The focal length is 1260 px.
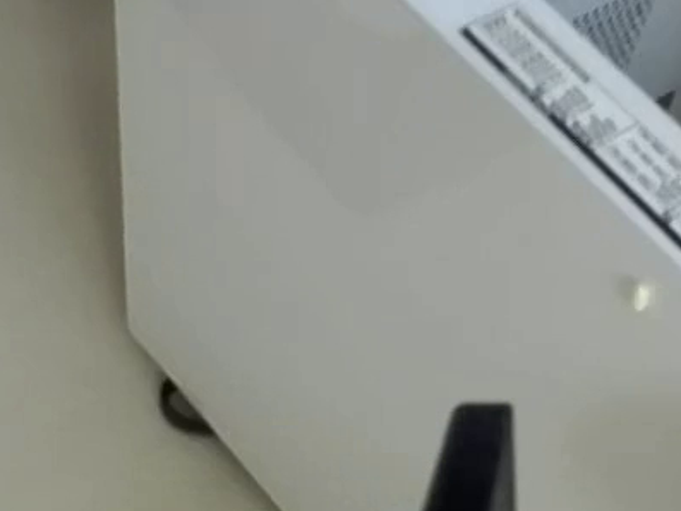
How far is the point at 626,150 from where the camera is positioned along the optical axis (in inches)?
12.45

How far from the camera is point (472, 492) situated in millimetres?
131

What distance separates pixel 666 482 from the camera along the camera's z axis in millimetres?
336

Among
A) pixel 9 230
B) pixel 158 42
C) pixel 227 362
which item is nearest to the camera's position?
pixel 158 42

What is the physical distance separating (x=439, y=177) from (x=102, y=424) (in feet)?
1.170

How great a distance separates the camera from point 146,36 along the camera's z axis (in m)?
0.485

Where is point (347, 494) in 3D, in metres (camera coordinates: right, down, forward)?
(0.004, 0.100, 0.531)

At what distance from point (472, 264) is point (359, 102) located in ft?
0.193

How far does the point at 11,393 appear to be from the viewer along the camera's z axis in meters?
0.681

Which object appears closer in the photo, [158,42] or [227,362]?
[158,42]

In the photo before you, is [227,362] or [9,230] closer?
[227,362]

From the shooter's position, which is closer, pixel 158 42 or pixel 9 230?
pixel 158 42

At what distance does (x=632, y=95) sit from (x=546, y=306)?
2.49 inches

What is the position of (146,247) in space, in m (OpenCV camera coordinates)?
(-0.083, -0.003, 0.592)

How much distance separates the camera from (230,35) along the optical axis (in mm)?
429

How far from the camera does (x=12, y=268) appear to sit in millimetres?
726

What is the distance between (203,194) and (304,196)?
8.3 centimetres

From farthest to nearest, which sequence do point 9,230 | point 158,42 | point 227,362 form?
point 9,230
point 227,362
point 158,42

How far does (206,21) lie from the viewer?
439 millimetres

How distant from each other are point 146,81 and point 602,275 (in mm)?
239

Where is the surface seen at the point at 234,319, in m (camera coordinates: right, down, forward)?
(-0.042, 0.027, 0.544)

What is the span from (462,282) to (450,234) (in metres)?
0.016

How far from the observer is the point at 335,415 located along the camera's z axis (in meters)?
0.502
